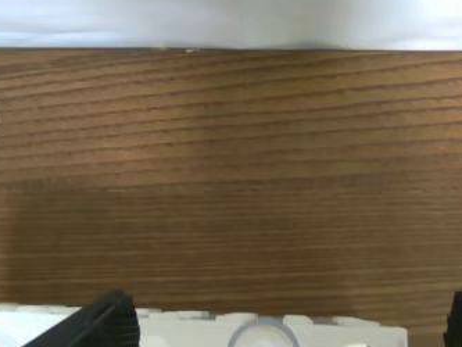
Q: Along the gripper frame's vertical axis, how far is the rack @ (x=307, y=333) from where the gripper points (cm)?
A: Move the gripper 3.2 cm down.
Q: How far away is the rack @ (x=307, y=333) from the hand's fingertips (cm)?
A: 4.2 cm away.
